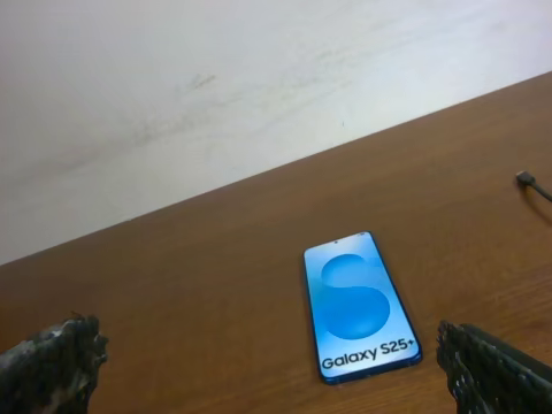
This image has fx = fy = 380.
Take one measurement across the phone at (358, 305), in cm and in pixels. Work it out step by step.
True size ~ 7.5 cm
Endpoints: (312, 317), (398, 295)
Size in pixels = sqrt((398 - 312)**2 + (317 - 295)**2) = 89 px
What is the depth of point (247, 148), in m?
0.616
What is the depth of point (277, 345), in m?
0.316
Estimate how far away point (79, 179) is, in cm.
61.5
